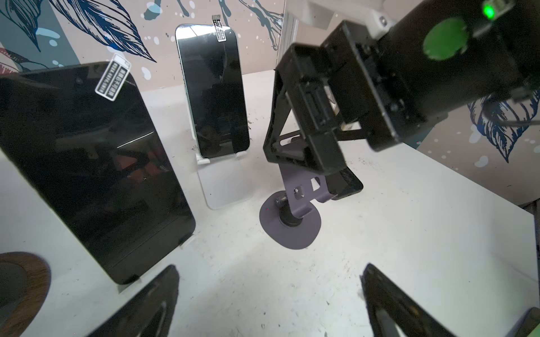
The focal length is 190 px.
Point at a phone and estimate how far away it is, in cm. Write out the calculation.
Position in the image: (209, 57)
Edges: (186, 93), (242, 82)
Apparent span = √((242 − 186)² + (93 − 82)²) = 57 px
Physical span ≈ 7.1 cm
Depth = focal length × physical span / apparent span = 190 × 7.1 / 57 = 23.7 cm
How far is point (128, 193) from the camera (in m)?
0.141
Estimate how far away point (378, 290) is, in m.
0.081
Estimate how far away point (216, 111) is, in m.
0.243
